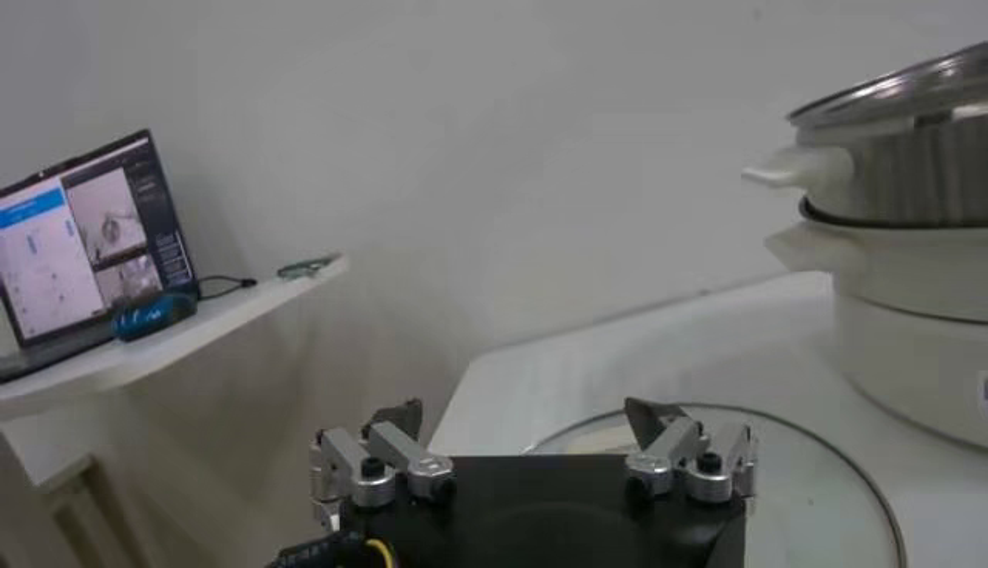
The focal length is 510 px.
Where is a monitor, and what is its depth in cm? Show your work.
Position in the image: (94, 253)
Edges: (60, 164), (108, 314)
Span in the image = √((108 − 60)² + (314 − 164)²) = 157 px
Real span ≈ 24.0 cm
Distance from the camera = focal length × real span / span in the image = 510 × 24.0 / 157 = 78.0 cm
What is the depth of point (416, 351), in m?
0.81
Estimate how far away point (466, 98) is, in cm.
68.9
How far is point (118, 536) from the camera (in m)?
1.05
